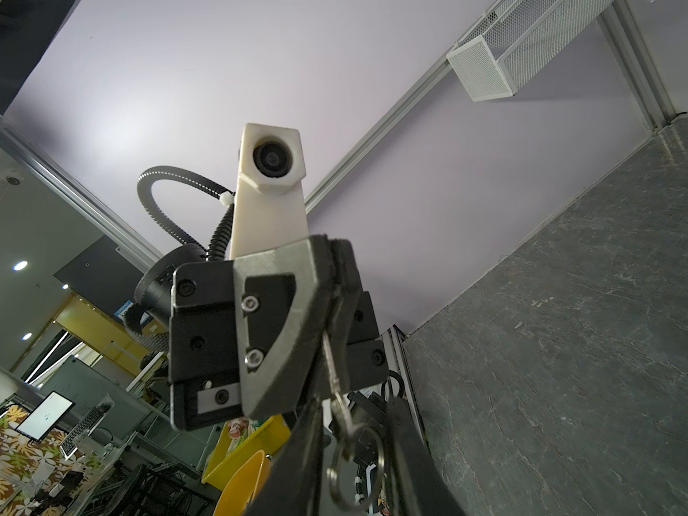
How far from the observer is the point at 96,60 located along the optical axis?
1.878 feet

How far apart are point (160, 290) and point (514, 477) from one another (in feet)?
1.459

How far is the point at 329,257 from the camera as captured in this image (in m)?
0.079

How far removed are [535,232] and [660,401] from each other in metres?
0.420

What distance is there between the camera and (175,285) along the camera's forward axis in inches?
5.27

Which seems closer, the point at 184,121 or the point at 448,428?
the point at 448,428

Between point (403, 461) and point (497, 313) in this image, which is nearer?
point (403, 461)

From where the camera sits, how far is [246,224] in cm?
16.5

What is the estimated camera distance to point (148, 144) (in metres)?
0.625

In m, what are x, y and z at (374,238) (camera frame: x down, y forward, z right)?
(-0.044, 0.683, 0.074)

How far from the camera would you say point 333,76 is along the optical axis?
573mm

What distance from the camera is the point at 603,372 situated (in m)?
0.364

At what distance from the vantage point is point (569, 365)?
399 mm

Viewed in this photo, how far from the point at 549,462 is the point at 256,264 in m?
0.428

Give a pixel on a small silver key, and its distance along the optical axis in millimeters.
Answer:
(332, 366), 90 millimeters

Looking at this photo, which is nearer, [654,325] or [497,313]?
[654,325]

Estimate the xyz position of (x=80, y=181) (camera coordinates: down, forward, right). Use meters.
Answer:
(-0.160, 0.654, -0.581)

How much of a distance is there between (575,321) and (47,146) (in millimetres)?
1050
